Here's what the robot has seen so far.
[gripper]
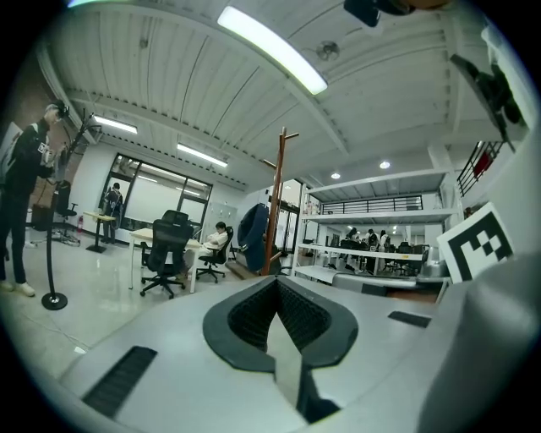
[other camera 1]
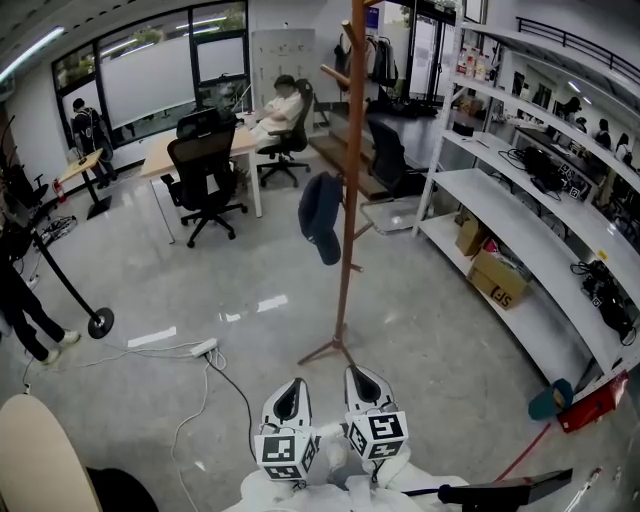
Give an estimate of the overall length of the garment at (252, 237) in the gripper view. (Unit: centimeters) 26.9 centimetres
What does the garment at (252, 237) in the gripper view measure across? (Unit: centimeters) 11.7 centimetres
